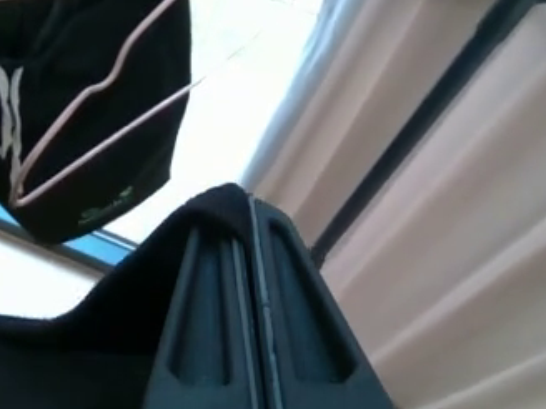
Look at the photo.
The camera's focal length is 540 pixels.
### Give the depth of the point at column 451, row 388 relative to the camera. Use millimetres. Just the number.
1067

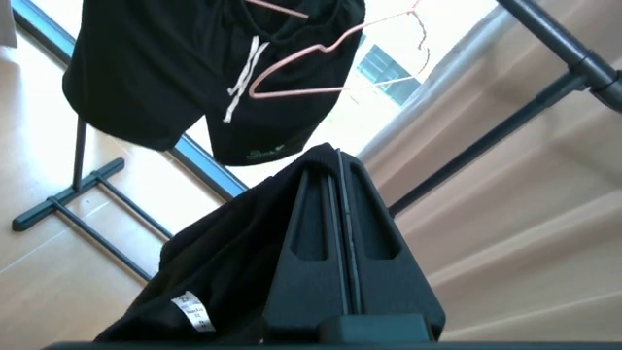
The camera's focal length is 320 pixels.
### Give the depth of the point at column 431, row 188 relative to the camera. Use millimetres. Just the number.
521

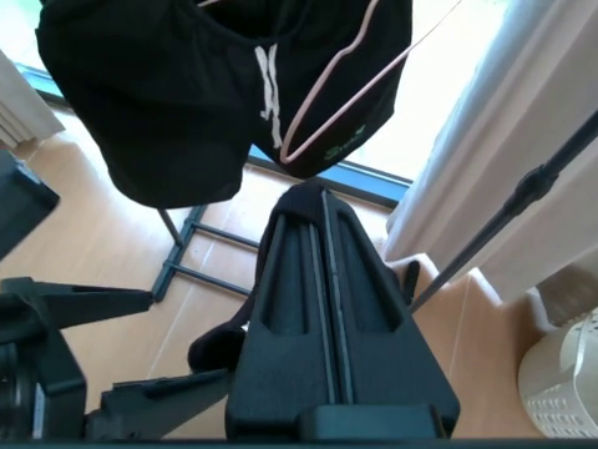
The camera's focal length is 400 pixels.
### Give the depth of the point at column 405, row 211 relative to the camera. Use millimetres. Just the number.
1073

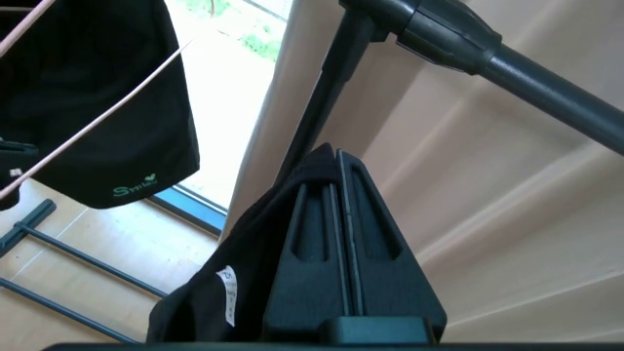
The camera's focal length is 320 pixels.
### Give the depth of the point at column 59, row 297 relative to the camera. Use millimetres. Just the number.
1014

